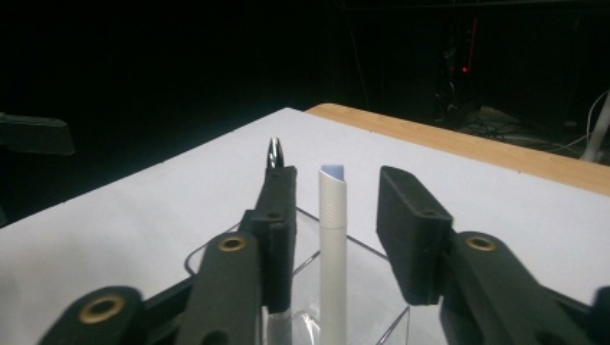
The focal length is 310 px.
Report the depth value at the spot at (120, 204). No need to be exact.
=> 382 mm
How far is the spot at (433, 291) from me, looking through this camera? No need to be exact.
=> 78 mm
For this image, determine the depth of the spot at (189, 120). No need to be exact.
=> 980 mm
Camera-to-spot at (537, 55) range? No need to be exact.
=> 1587 mm
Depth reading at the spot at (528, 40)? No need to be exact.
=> 1612 mm
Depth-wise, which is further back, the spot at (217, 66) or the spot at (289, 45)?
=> The spot at (289, 45)
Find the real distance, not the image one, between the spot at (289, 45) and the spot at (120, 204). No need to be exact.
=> 992 mm
